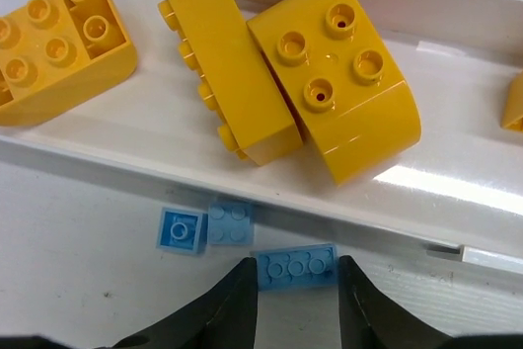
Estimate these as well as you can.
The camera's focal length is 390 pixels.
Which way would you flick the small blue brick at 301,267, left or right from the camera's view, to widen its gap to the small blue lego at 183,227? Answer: right
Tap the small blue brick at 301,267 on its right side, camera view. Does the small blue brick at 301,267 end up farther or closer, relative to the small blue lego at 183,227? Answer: closer
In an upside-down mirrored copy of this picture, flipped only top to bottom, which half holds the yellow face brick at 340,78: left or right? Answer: right
